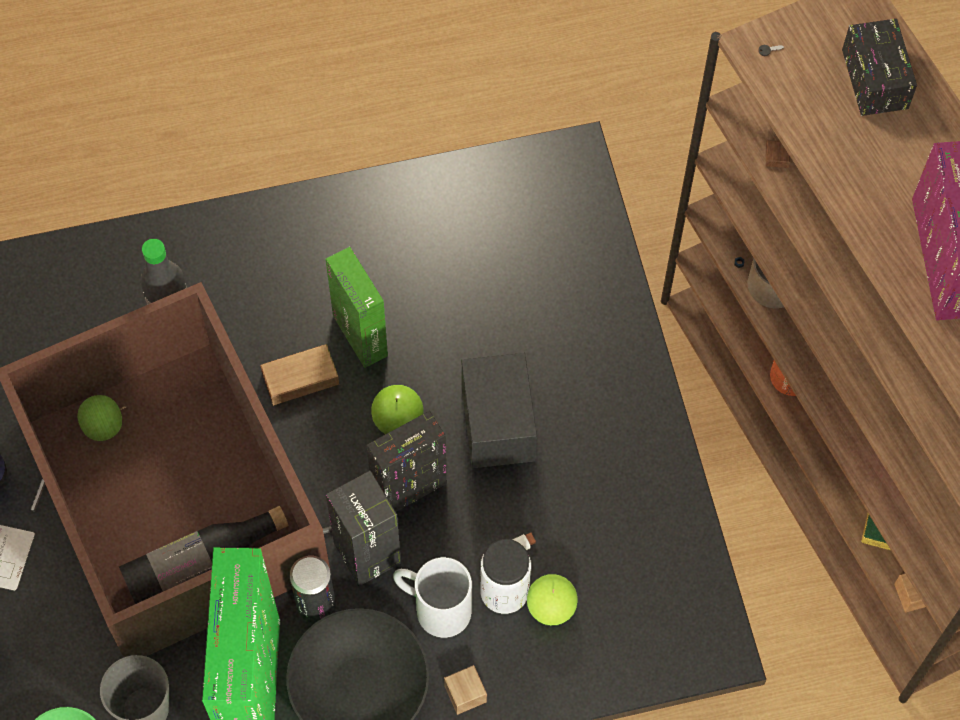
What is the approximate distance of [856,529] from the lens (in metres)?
3.574

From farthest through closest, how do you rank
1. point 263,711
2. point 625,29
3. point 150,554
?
point 625,29 > point 150,554 > point 263,711

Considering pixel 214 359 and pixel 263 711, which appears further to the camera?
pixel 214 359

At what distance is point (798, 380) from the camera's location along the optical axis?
349.5 cm

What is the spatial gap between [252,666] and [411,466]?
15.95 inches

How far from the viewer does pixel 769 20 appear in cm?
316.0

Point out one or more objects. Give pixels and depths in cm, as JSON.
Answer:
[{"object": "cube", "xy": [465, 689], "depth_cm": 278.5}, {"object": "cup", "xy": [135, 689], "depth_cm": 281.8}]

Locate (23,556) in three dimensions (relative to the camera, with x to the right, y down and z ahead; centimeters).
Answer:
(-62.8, 27.0, 290.2)

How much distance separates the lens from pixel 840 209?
3027 mm

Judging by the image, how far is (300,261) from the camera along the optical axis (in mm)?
3096

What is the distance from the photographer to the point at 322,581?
9.023 feet

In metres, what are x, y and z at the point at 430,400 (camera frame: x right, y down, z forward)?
(-0.070, 0.058, 3.004)

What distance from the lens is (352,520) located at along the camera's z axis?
272.2 centimetres

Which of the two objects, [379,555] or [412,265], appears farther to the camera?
[412,265]

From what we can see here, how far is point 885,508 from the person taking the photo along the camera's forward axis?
133.94 inches

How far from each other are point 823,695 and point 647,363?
36.00 inches

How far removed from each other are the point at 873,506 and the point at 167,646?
120.2 centimetres

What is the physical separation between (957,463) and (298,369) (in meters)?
0.960
